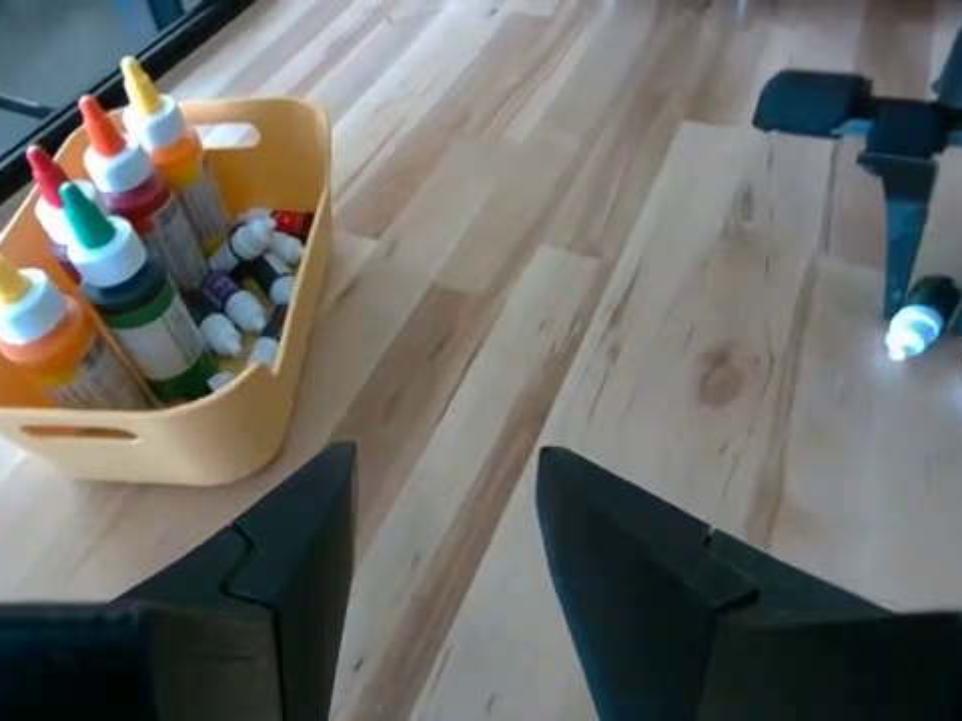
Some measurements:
How far to go forward till I'm level with the white cap at [23, 321]? ~14.0 cm
Quick one: lateral offset from the jaws to the white cap at [23, 321]? 15.4 cm left
